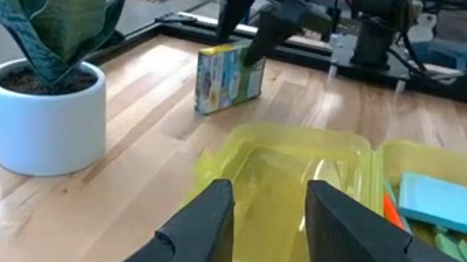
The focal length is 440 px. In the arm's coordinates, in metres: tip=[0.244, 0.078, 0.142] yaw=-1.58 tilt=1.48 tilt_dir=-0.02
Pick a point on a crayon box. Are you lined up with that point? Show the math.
Crayon box: at (228, 78)
Where the gripper would land if lowered straight down: below the picture
Offset right in the picture: about -0.009 m
Offset up in the picture: about 0.400 m
Picture right, in the arm's axes = (cos(yaw), sin(yaw)) = (cos(-1.58), sin(-1.58)) = (-0.009, -1.000)
Picture up, in the arm's axes = (-sin(yaw), cos(yaw)) = (1.000, -0.009)
Move = offset right * picture right + offset up * picture up = -0.009 * (-0.009, -1.000) + 0.400 * (1.000, -0.009) = (0.400, 0.005) m
Goal = tip + move = (0.244, 0.078) + (0.400, 0.005) = (0.644, 0.083) m
Distance to move = sqrt(0.400^2 + 0.005^2) = 0.400 m
Lined up (within 0.02 m)? 0.400 >= 0.02, so no
